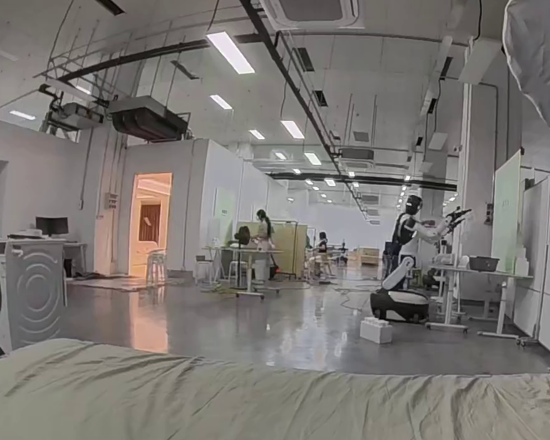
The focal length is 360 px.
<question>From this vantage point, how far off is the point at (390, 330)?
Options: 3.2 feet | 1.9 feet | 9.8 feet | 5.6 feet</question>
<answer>9.8 feet</answer>
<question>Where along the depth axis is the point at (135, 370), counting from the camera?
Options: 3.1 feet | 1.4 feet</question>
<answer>3.1 feet</answer>
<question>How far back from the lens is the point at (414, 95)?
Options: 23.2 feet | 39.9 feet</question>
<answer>23.2 feet</answer>
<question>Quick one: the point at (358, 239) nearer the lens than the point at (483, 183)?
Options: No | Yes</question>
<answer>No</answer>
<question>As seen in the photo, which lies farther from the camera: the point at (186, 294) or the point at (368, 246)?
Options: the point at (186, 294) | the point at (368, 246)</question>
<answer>the point at (368, 246)</answer>
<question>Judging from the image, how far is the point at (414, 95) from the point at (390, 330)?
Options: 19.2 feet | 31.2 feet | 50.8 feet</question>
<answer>19.2 feet</answer>
